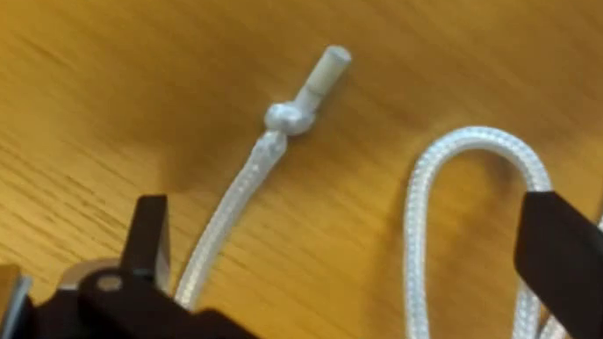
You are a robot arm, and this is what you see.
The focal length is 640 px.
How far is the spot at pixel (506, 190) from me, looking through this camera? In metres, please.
roughly 0.193 m
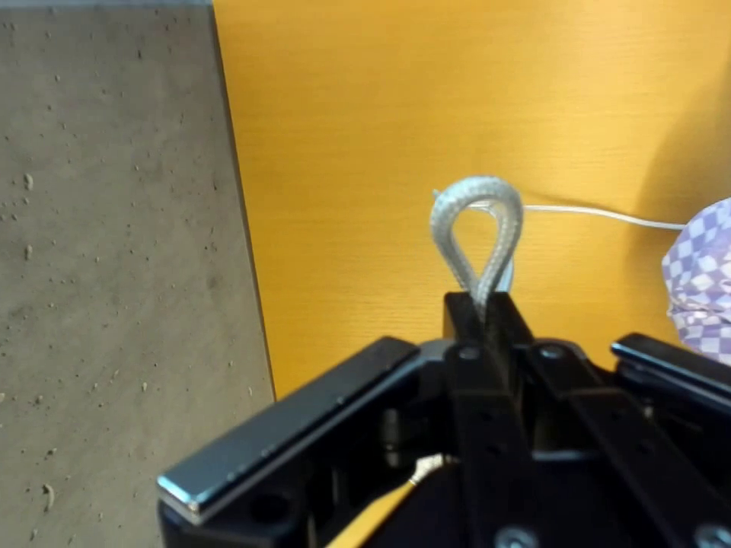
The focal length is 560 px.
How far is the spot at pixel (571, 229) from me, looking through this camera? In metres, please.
roughly 0.633 m
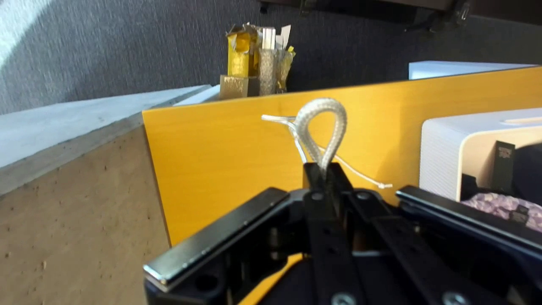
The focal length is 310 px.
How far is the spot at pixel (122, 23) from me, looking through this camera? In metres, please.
roughly 1.320 m
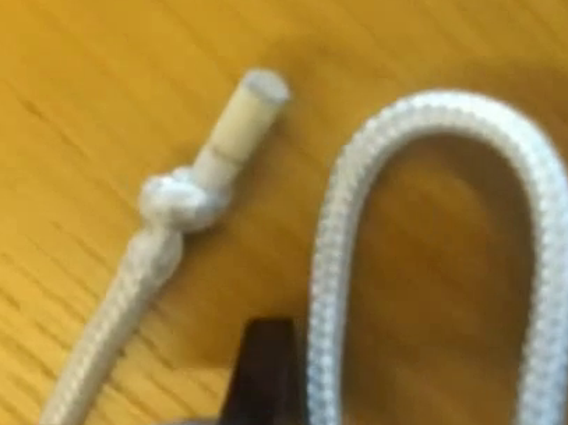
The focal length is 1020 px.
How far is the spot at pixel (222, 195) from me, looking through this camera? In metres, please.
roughly 0.153 m
